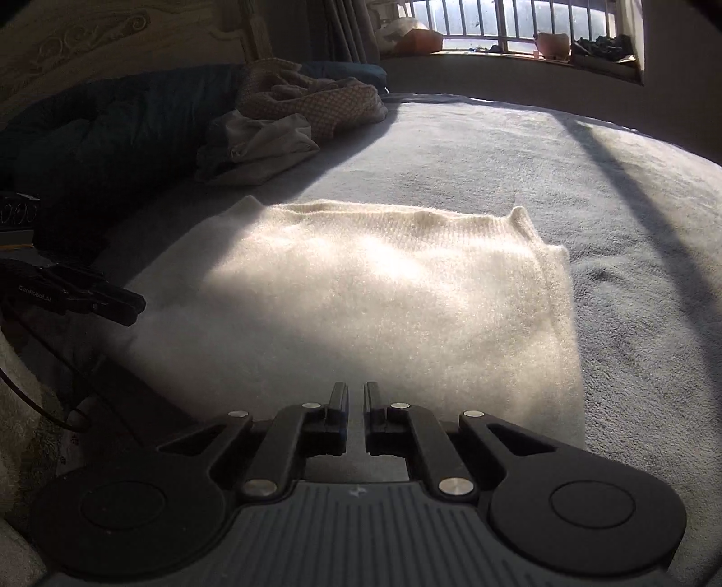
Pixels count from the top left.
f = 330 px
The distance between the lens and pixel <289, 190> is 52 cm.
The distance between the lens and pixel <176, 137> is 66 cm.
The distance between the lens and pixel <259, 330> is 26 cm.
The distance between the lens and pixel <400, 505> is 5 cm.
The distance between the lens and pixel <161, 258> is 36 cm.
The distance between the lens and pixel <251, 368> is 23 cm.
